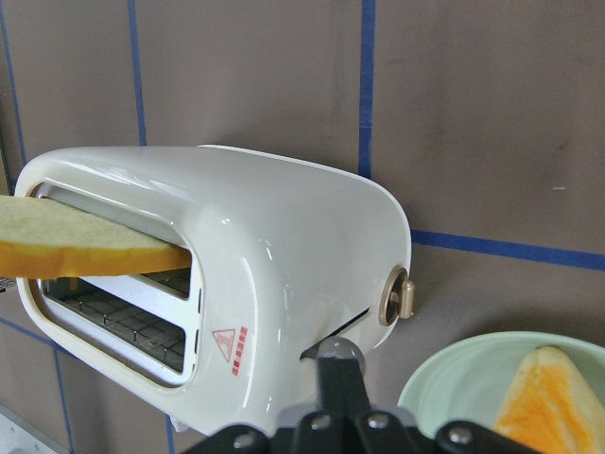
Query: The spot at (79, 139) is how far from the camera? Measure in millimetres. Leave out the unit.
Result: 502
Query: At which pixel can you see the red triangle sticker, and how far away, in millimetres? (Use "NOT_FOUND" if it's out of view.)
Result: (228, 339), 197 millimetres
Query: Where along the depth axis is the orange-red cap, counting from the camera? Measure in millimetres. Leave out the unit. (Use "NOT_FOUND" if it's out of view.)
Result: NOT_FOUND
Query: What's the depth to the spot at (255, 415)? Measure in millimetres. Leave out the unit.
Result: 197
Query: Locate a small round dial and estimate the distance from the camera (millimetres). (Use "NOT_FOUND" if it's out of view.)
Result: (396, 298), 278 millimetres
